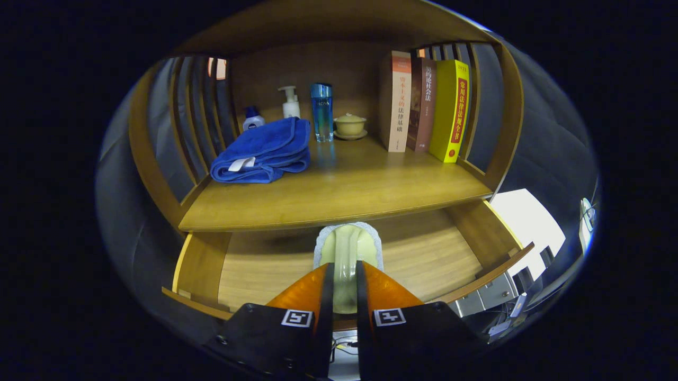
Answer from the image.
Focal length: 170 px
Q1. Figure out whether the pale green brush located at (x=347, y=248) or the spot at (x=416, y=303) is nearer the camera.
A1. The spot at (x=416, y=303).

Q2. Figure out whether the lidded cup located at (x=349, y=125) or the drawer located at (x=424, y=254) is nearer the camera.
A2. The drawer.

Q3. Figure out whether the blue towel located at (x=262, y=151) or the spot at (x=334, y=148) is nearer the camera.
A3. The blue towel located at (x=262, y=151).

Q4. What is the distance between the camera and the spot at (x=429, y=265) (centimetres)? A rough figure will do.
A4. Roughly 28 cm.

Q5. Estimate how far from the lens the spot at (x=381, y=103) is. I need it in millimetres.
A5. Roughly 401 mm.

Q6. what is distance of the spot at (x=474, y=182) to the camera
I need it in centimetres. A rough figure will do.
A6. Roughly 27 cm.

